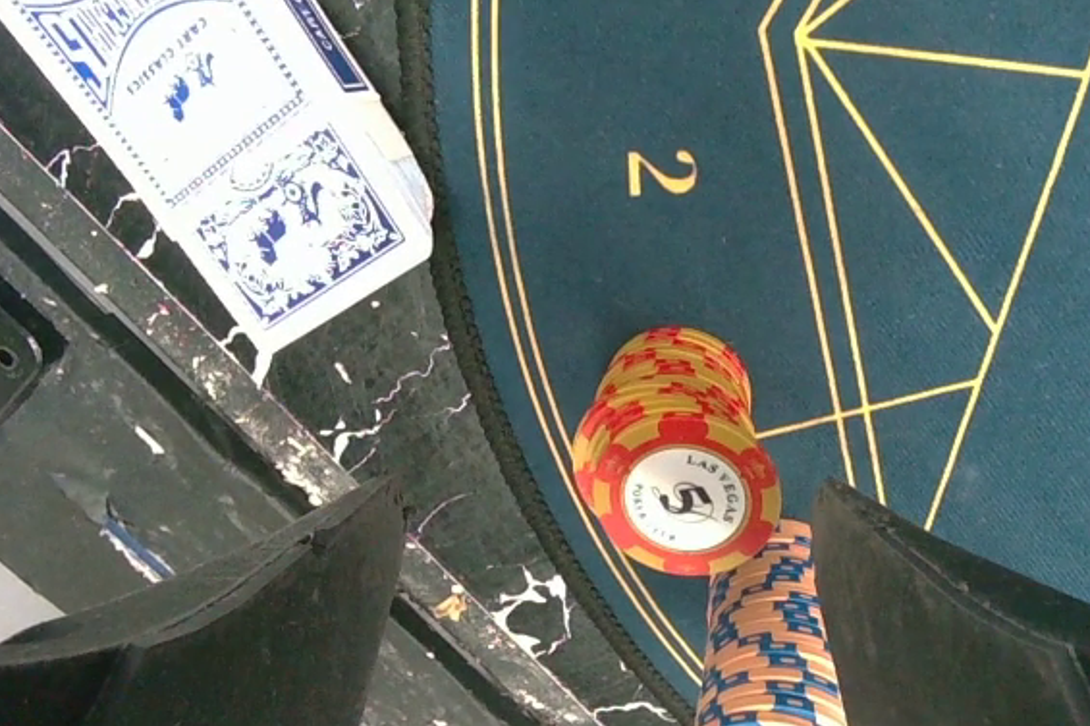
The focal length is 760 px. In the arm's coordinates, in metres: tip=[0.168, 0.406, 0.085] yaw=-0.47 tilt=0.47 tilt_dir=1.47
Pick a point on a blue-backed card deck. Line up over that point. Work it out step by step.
Blue-backed card deck: pixel (182, 37)
Where the gripper would land: (613, 465)
Gap right in the picture ~ -0.106 m
Gap up in the picture ~ 0.083 m
Picture right, in the arm's axes = (cos(yaw), sin(yaw)) = (cos(-0.47), sin(-0.47)) = (0.892, -0.453)
Picture up, in the arm's axes = (-sin(yaw), cos(yaw)) = (0.453, 0.892)
Move = gap right * picture right + gap up * picture up = -0.106 * (0.892, -0.453) + 0.083 * (0.453, 0.892) = (-0.057, 0.122) m
New position = tip + move = (0.168, 0.406) + (-0.057, 0.122) = (0.111, 0.528) m
Length of the move = sqrt((-0.057)**2 + 0.122**2) = 0.135 m
Lined up before moving (within 0.02 m)? 0.135 >= 0.02, so no
